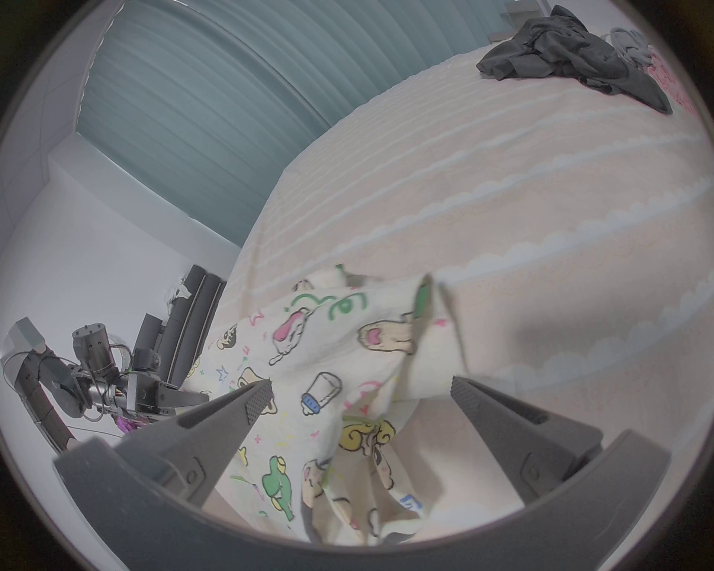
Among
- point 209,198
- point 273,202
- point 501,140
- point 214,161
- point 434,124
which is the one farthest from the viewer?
point 209,198

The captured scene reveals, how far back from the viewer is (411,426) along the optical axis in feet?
0.326

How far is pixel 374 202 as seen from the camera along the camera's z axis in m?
0.239

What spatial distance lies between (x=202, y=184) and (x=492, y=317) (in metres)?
2.203

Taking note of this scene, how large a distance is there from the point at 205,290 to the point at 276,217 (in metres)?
1.697

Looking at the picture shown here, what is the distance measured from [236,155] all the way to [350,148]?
144.4 cm

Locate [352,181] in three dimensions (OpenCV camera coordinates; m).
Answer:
(-0.007, -0.184, 0.316)

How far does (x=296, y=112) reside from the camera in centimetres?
100.6

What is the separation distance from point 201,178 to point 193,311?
1.241m

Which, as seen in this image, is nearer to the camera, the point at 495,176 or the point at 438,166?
the point at 495,176

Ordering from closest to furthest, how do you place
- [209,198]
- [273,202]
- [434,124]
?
[434,124] < [273,202] < [209,198]

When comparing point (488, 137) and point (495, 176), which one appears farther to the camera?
point (488, 137)

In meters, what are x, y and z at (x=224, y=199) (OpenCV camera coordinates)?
(-1.293, -0.845, 1.556)

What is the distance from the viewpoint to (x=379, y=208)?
225mm

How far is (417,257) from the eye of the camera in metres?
0.159

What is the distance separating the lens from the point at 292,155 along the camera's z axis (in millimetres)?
1294

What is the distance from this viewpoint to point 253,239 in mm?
603

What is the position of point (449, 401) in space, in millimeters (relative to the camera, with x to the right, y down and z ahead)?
(54, 67, 95)

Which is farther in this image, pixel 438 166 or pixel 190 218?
pixel 190 218

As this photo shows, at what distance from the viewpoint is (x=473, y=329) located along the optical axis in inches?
4.16

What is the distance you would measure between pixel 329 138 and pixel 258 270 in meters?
0.707

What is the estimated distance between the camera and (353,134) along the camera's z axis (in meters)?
0.508

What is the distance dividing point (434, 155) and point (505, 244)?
6.73 inches
